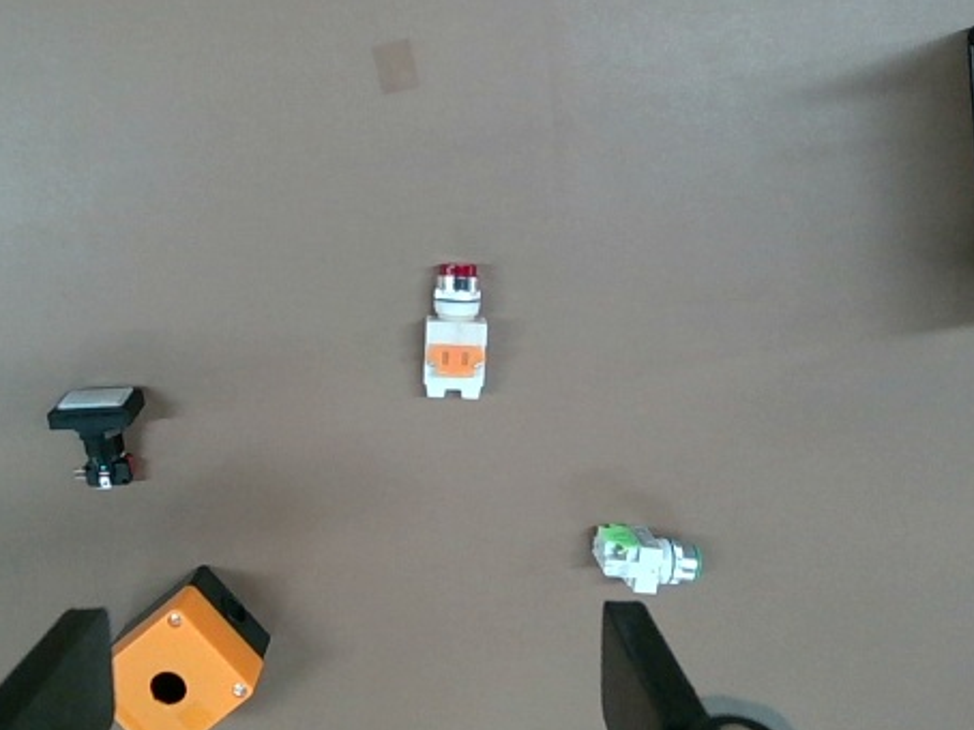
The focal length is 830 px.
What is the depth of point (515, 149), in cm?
51.3
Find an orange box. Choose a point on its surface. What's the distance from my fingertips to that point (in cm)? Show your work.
Where the fingertips would meet: at (362, 624), depth ≈ 16.4 cm
Orange box: at (189, 660), depth ≈ 49.6 cm
Forward = object depth − fingertip depth = 49.6 − 16.4 = 33.2 cm
Right of the fingertips ≈ -12.4 cm
Down from the fingertips ≈ 14.8 cm
Straight-line distance = √(forward² + right² + down²) = √(33.2² + (-12.4)² + 14.8²) = 38.4 cm
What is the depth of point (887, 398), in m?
0.54
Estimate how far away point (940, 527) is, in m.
0.55
